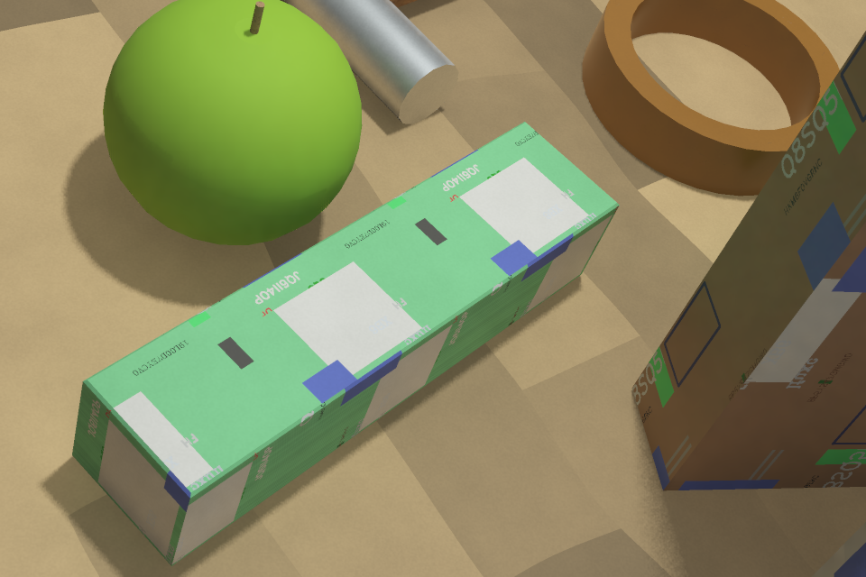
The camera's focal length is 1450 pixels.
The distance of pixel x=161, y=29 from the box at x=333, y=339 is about 103 millimetres.
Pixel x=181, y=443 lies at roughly 363 millimetres from the camera.
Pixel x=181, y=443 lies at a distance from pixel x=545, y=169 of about 157 millimetres.
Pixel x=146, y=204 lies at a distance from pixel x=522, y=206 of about 113 millimetres.
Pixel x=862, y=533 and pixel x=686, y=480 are 56 millimetres apart.
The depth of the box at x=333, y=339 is 396 millimetres.
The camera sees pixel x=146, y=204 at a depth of 426 millimetres.
